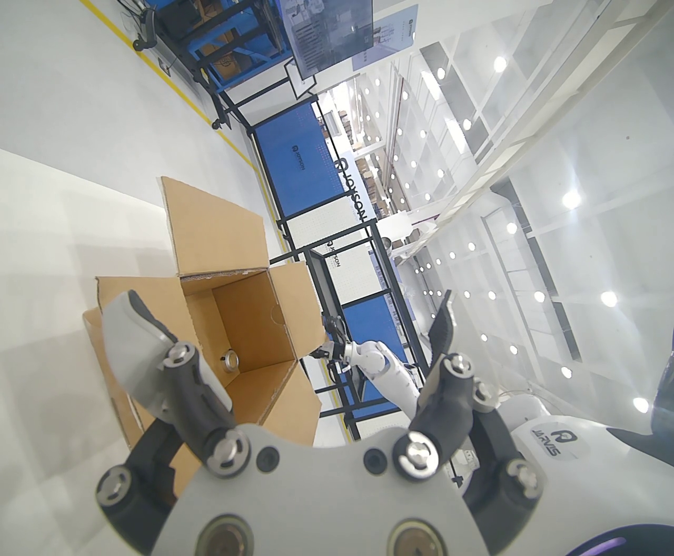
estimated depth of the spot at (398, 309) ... 122 centimetres
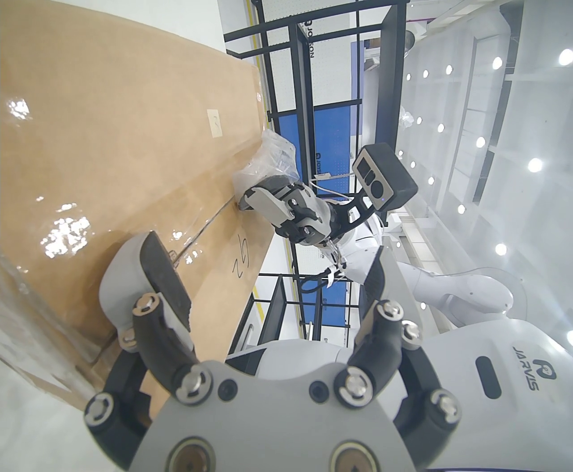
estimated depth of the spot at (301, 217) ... 23 centimetres
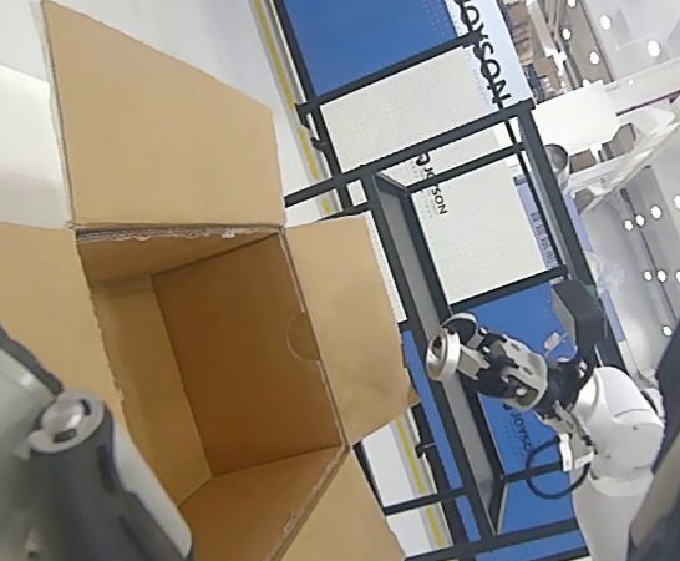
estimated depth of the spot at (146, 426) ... 57 centimetres
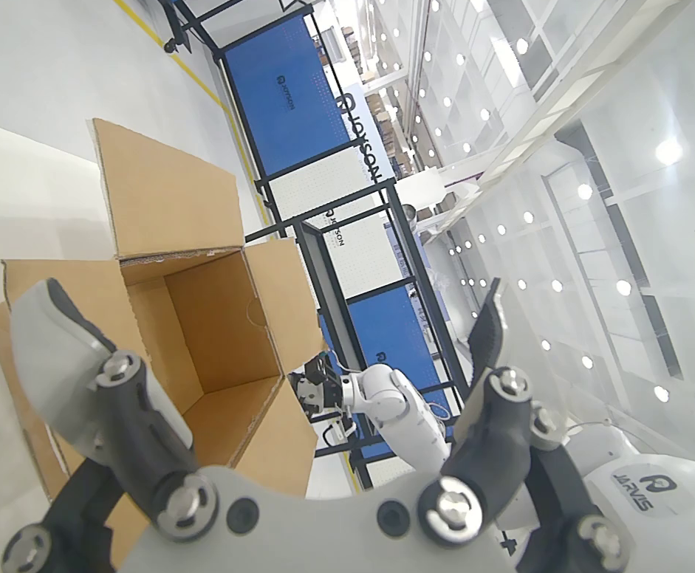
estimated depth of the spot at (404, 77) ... 549 centimetres
